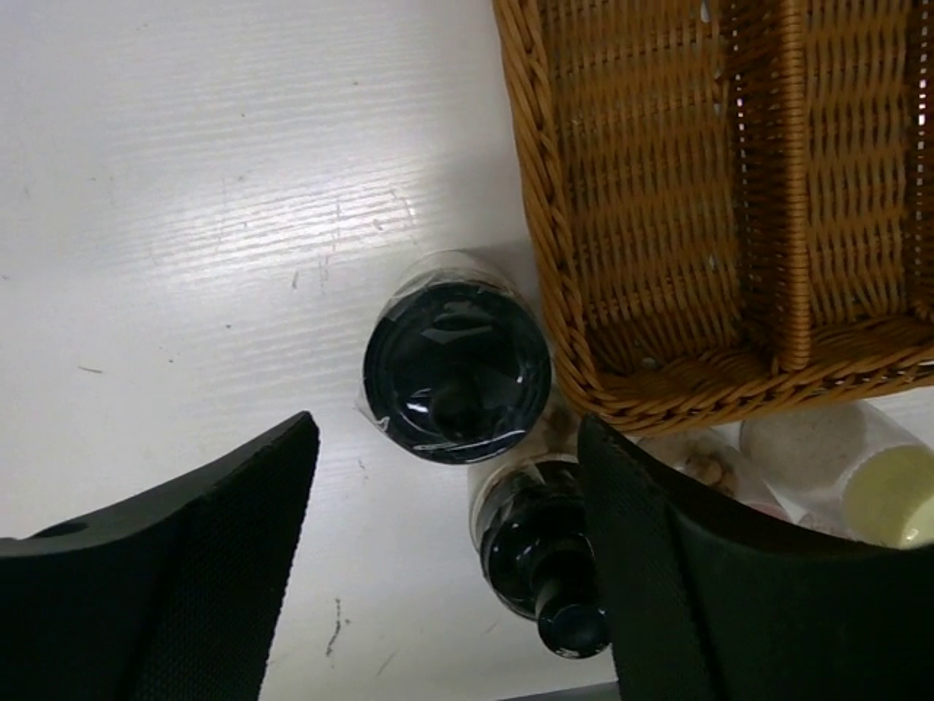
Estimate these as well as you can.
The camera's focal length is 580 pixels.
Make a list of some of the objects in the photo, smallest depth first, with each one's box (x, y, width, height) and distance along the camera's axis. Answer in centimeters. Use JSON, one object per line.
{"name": "black bottle", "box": [363, 251, 189, 213], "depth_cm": 17.9}
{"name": "black bottle", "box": [471, 428, 138, 231], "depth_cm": 19.6}
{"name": "clear plastic container", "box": [740, 402, 194, 146], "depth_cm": 23.1}
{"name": "brown wicker basket", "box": [495, 0, 439, 434], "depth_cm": 27.3}

